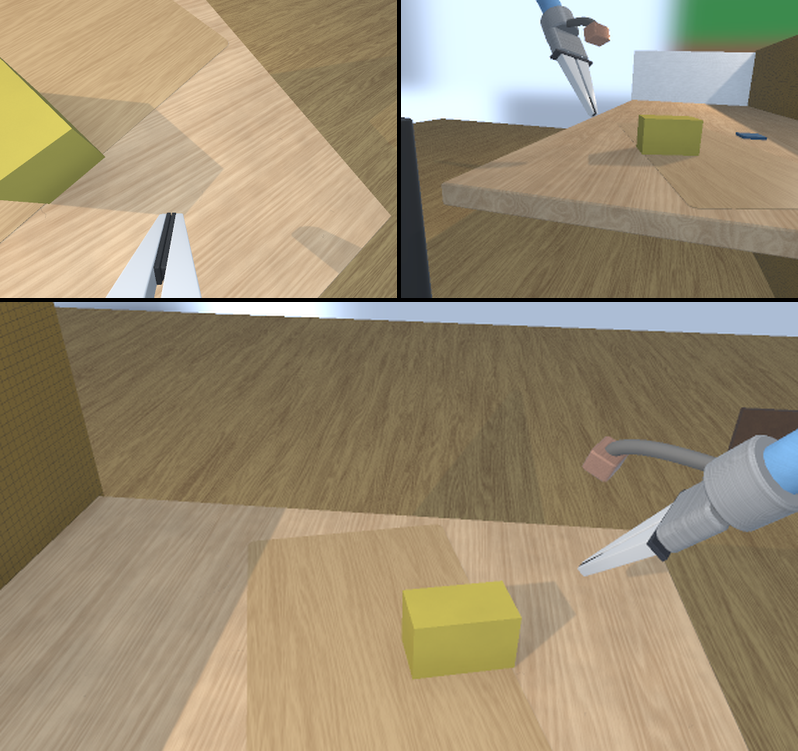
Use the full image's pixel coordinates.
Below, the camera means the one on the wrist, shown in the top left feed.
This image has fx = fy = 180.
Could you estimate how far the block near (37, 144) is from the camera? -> 4.5 inches
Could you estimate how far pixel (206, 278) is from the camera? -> 6.2 inches
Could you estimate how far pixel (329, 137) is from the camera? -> 45.6 inches
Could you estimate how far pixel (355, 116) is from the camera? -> 49.0 inches
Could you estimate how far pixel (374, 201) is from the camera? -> 8.1 inches
